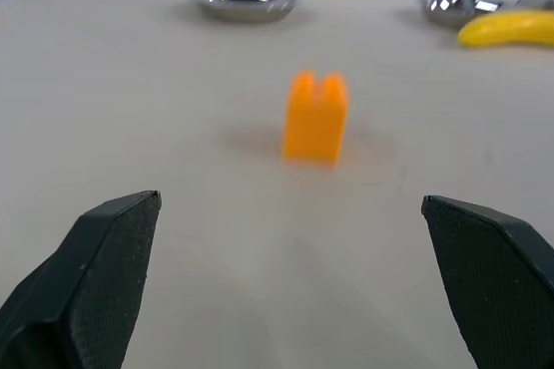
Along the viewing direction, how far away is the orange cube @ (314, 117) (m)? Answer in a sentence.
Seen from the camera, the orange cube @ (314, 117) lies at a depth of 0.222 m.

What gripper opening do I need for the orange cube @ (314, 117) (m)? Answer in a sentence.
The orange cube @ (314, 117) is roughly 0.034 m across.

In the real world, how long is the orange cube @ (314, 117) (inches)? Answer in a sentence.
The object referred to as the orange cube @ (314, 117) is roughly 2.0 in long.

